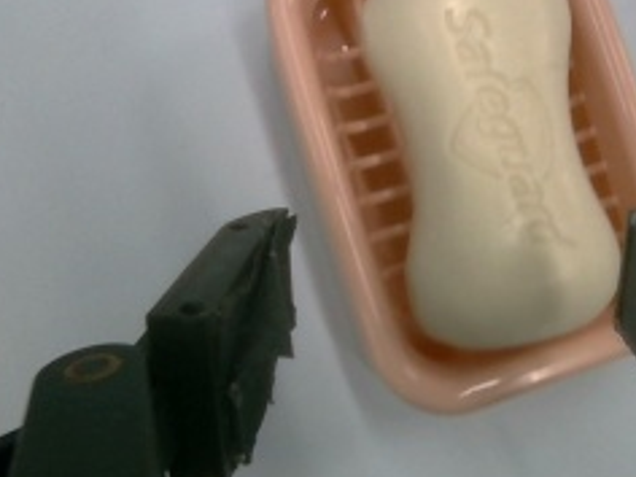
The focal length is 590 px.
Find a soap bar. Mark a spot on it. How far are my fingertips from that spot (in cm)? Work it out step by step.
Where the fingertips would meet: pixel (449, 244), depth ≈ 11.2 cm
Soap bar: pixel (486, 144), depth ≈ 13.2 cm
Ahead = object depth - fingertip depth = 13.2 - 11.2 = 2.0 cm
Right of the fingertips ≈ 1.0 cm
Down from the fingertips ≈ -2.1 cm
Distance = sqrt(ahead^2 + right^2 + down^2) = sqrt(2.0^2 + 1.0^2 + (-2.1)^2) = 3.1 cm
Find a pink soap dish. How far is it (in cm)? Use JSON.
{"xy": [386, 222], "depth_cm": 14.8}
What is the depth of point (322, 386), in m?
0.166
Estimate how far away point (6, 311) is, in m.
0.157
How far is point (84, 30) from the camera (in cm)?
16.2
